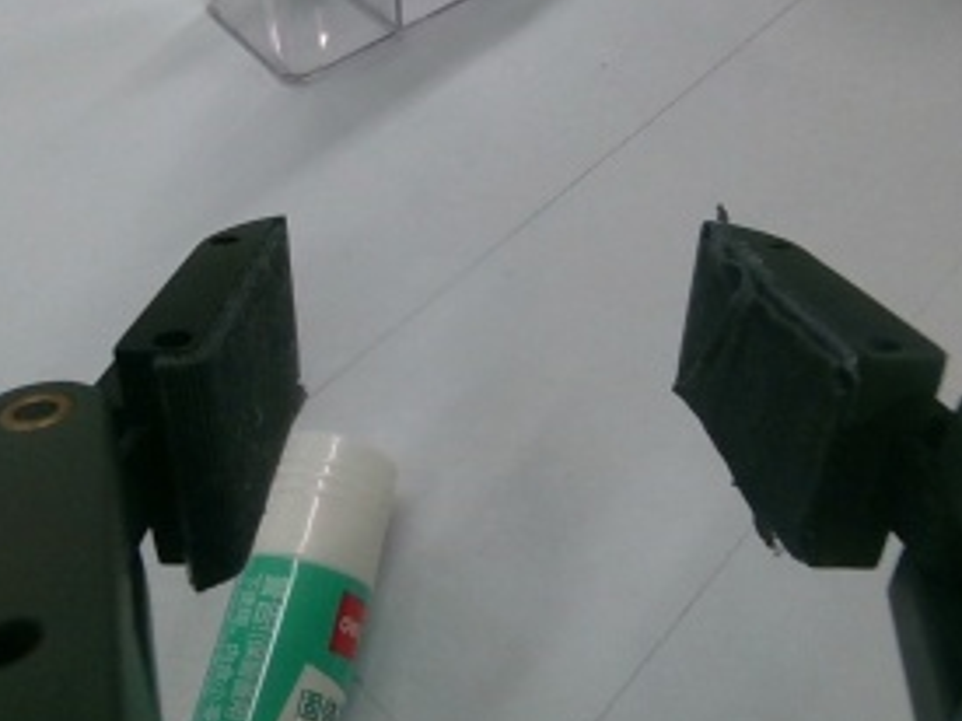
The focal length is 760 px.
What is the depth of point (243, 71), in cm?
24.2
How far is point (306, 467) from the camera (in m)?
0.146
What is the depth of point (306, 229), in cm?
20.7
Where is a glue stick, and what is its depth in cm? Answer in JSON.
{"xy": [302, 603], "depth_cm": 13.1}
